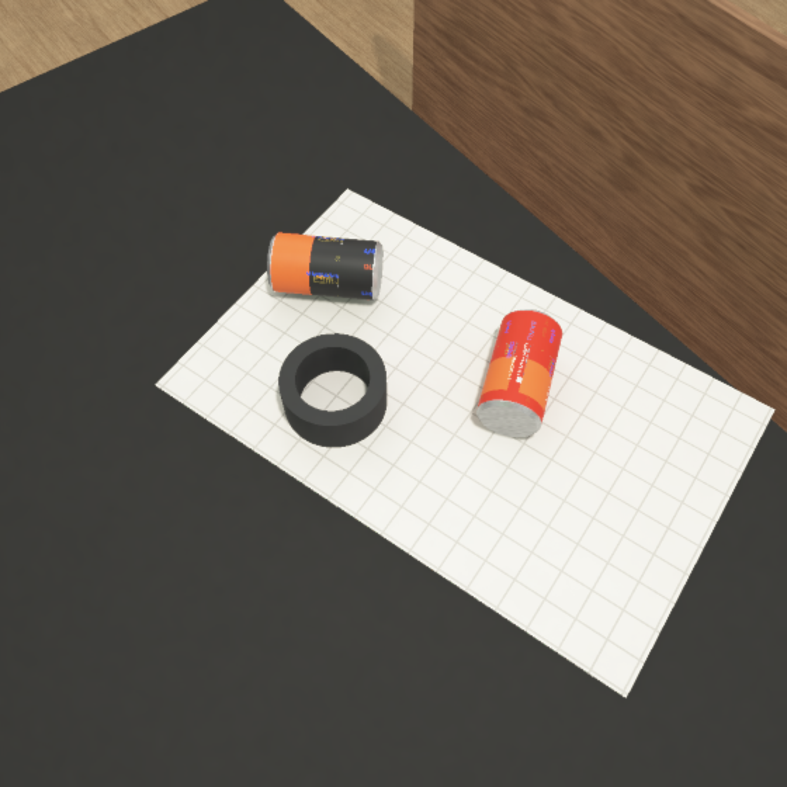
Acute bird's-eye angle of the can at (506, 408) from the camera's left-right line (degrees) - 73°
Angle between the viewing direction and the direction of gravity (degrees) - 30°
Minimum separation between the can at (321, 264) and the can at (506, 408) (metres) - 0.14 meters
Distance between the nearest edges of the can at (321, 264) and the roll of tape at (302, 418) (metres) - 0.07 meters
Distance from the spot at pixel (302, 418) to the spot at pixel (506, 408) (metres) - 0.20 meters
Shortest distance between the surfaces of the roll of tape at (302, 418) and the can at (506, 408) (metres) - 0.09 meters
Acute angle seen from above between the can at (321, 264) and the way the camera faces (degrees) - 83°
